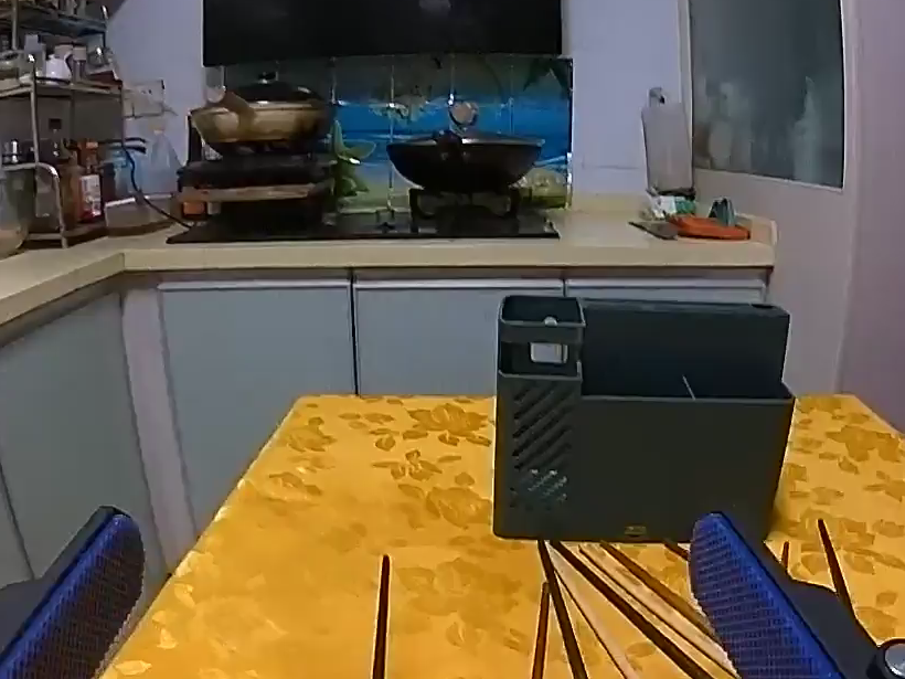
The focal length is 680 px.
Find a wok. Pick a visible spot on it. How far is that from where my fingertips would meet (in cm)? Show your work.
Where the fingertips would meet: pixel (409, 505), depth ≈ 13.1 cm
Wok: pixel (446, 160), depth ≈ 124.7 cm
Ahead = object depth - fingertip depth = 124.7 - 13.1 = 111.6 cm
Right of the fingertips ≈ 6.7 cm
Down from the fingertips ≈ -34.8 cm
Total distance = sqrt(ahead^2 + right^2 + down^2) = sqrt(111.6^2 + 6.7^2 + (-34.8)^2) = 117.1 cm
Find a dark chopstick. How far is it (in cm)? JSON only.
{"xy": [575, 658], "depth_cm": 34.3}
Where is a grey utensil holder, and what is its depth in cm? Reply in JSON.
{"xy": [642, 420], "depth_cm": 42.9}
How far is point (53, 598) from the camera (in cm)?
8.0
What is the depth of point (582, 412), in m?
0.437
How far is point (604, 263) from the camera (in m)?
1.121
